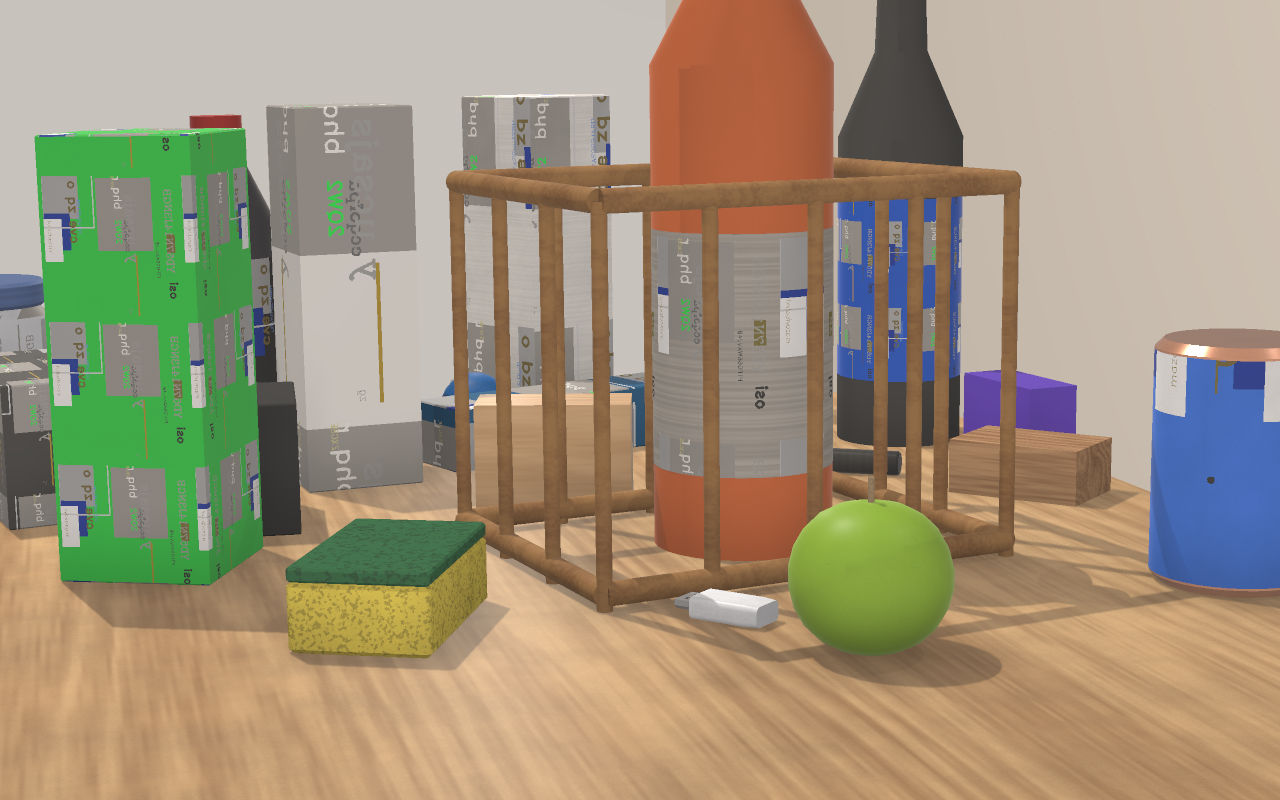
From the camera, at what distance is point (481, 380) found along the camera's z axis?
1.289m

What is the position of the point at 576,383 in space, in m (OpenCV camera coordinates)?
(-0.039, -0.010, 1.287)

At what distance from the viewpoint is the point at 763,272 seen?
38.02 inches

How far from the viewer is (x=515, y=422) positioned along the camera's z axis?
110.2 cm

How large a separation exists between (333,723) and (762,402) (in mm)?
301

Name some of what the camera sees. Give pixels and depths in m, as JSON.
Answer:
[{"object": "plug", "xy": [729, 608], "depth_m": 0.874}, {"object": "box", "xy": [347, 289], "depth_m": 1.144}]

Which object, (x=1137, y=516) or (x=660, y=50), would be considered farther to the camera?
(x=1137, y=516)

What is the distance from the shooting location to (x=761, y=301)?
0.968 metres

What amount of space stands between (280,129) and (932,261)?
0.393 meters

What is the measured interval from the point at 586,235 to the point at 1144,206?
4.317 metres

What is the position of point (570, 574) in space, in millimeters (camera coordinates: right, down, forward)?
(-31, 77, 923)

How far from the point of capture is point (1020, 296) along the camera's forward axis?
5772mm

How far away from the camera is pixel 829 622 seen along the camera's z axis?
0.810 metres

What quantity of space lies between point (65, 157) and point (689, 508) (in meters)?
0.329

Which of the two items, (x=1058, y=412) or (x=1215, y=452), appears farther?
(x=1058, y=412)

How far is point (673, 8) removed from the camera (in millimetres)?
6820

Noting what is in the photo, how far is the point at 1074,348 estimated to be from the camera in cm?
564.0
